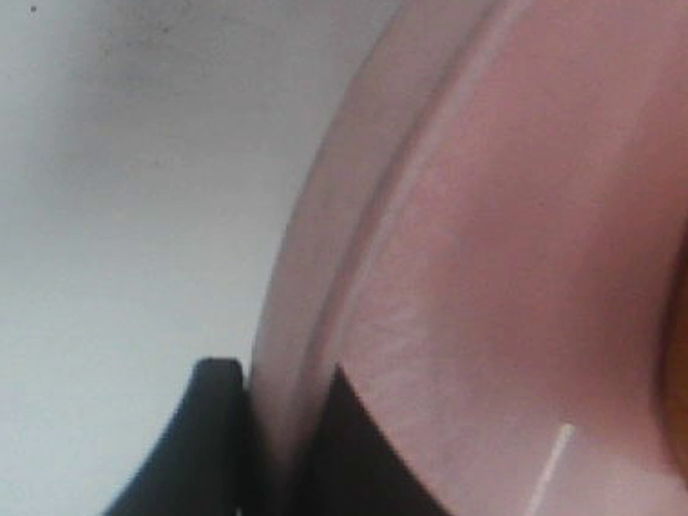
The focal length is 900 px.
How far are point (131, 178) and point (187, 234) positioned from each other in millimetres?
19

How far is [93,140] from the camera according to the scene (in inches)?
7.36

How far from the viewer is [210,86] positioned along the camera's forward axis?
7.66 inches

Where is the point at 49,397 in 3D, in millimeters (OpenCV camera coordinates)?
(-67, 32, 204)

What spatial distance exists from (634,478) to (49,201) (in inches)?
4.82

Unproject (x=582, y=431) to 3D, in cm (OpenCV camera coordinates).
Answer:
(3.6, 2.6, 14.6)

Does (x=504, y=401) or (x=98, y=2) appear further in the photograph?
(x=98, y=2)

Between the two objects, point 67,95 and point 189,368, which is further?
point 189,368

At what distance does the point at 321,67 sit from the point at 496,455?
101 millimetres

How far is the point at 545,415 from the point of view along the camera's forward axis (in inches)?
5.59

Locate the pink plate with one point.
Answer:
[493, 151]

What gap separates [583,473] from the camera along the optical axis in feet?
0.49

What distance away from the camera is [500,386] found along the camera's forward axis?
0.14 m

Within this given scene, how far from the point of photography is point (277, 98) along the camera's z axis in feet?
0.67

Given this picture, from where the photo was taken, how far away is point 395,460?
0.09 metres

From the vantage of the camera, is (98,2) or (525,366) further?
(98,2)

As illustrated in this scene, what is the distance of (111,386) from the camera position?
8.27 inches

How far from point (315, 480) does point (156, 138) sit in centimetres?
12.1
